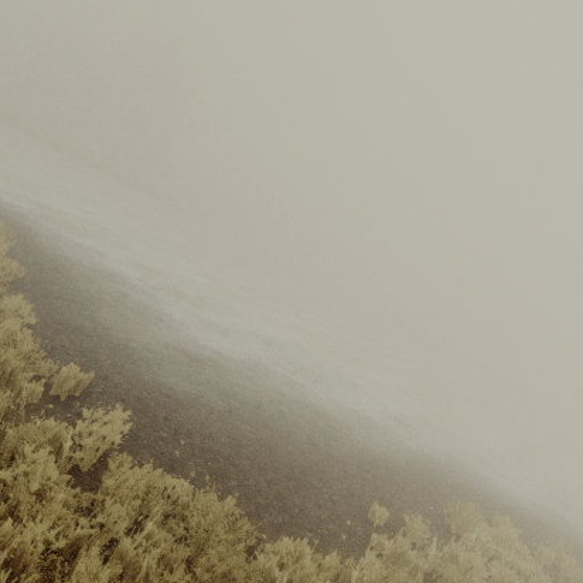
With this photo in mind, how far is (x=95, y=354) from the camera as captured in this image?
26.4 ft

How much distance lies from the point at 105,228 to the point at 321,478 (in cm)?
1639

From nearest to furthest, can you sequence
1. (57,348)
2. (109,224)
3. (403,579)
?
1. (403,579)
2. (57,348)
3. (109,224)

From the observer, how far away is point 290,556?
5257 mm

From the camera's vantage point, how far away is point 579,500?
16699 mm

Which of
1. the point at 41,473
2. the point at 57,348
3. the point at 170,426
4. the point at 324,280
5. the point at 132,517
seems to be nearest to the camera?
the point at 41,473

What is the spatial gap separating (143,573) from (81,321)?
20.3 feet

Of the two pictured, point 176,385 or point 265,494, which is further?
point 176,385

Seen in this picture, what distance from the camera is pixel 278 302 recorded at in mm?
26701

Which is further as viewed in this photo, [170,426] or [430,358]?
[430,358]

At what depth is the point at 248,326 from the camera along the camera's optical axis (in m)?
16.4

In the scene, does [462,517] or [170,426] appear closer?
[170,426]

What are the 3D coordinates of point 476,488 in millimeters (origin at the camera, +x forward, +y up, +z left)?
(11432, -5138, -4807)

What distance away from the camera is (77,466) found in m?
5.18

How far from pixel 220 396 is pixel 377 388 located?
32.6 feet

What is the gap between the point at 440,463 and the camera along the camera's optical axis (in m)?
12.0

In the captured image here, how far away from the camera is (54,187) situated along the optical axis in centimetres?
2424

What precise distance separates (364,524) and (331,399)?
18.6 ft

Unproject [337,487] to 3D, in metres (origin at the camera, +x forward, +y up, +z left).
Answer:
(7.76, -3.41, -0.81)

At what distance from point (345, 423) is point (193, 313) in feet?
19.1

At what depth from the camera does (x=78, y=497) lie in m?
4.76
